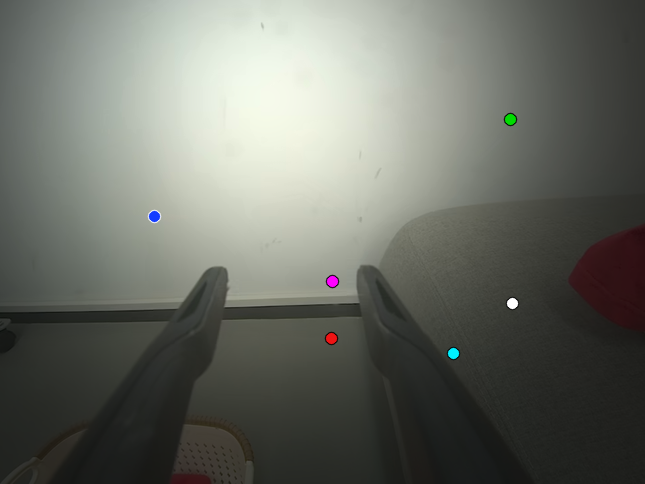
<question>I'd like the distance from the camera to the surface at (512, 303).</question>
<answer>Maybe 306 millimeters.</answer>
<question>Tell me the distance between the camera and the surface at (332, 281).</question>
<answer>I'd say 736 millimeters.</answer>
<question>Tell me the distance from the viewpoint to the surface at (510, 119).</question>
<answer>It's roughly 572 millimeters from the lens.</answer>
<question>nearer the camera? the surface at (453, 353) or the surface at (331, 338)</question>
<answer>The surface at (453, 353) is nearer.</answer>
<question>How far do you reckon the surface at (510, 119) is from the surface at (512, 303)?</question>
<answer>My estimate is 395 millimeters.</answer>
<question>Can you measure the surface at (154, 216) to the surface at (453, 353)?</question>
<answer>Around 618 millimeters.</answer>
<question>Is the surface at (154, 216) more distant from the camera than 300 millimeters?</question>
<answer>yes</answer>
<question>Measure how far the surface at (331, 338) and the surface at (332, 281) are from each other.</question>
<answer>Approximately 127 millimeters.</answer>
